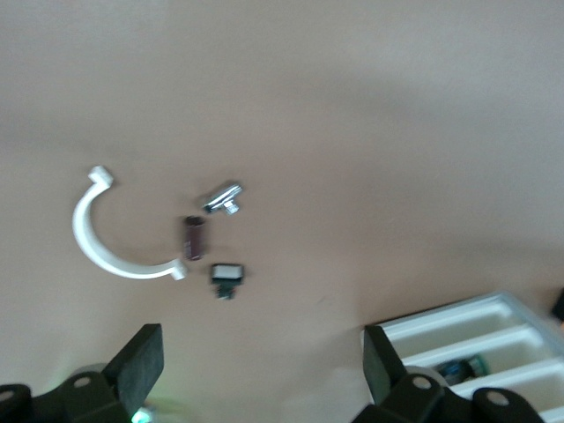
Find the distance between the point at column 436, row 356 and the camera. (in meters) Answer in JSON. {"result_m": 0.568}
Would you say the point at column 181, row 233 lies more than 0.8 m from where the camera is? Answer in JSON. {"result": false}
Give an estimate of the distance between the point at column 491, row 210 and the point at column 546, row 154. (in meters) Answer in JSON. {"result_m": 0.115}
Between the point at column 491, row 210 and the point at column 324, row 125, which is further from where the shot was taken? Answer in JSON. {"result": "point at column 491, row 210"}
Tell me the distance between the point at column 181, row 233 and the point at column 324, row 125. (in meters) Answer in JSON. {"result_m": 0.261}
